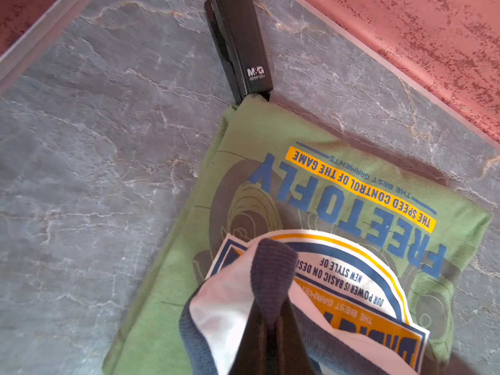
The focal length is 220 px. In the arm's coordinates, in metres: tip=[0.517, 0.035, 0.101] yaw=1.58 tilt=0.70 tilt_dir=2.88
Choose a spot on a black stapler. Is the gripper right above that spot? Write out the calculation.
Black stapler: at (241, 41)
Spot straight below the gripper: (244, 268)
Offset right in the image ≈ -0.011 m
Offset up in the image ≈ 0.160 m
Image right, in the arm's axes = (cos(yaw), sin(yaw)) = (cos(1.58), sin(1.58)) = (-0.009, 1.000)
Image up, in the arm's axes = (-sin(yaw), cos(yaw)) = (-1.000, -0.009)
Move = offset right × image right + offset up × image up = -0.011 × (-0.009, 1.000) + 0.160 × (-1.000, -0.009) = (-0.160, -0.012) m
New position = tip + move = (0.517, 0.035) + (-0.160, -0.012) = (0.357, 0.023) m
Length of the move = √((-0.160)² + (-0.012)²) = 0.160 m
Lined up (within 0.02 m)? 0.160 ≥ 0.02, so no
